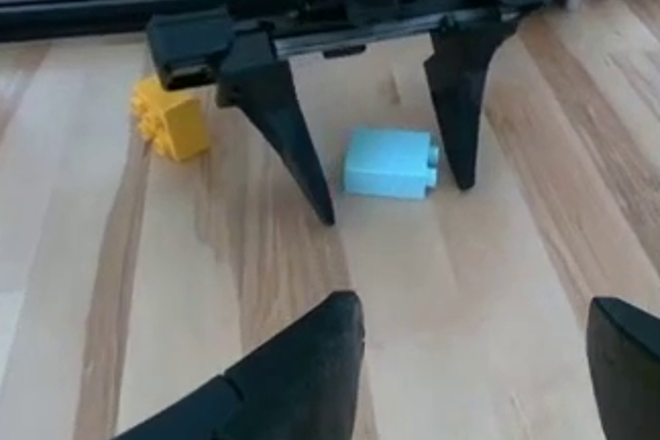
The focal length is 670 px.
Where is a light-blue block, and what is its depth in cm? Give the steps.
Pixel: (394, 155)
Endpoints: (344, 159), (436, 167)
Apparent span = √((436 - 344)² + (167 - 159)²) = 92 px
Real span ≈ 4.3 cm
Distance = focal length · real span / apparent span = 670 · 4.3 / 92 = 31.3 cm
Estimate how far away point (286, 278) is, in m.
0.28
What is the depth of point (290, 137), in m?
0.29
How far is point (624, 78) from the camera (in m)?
0.39
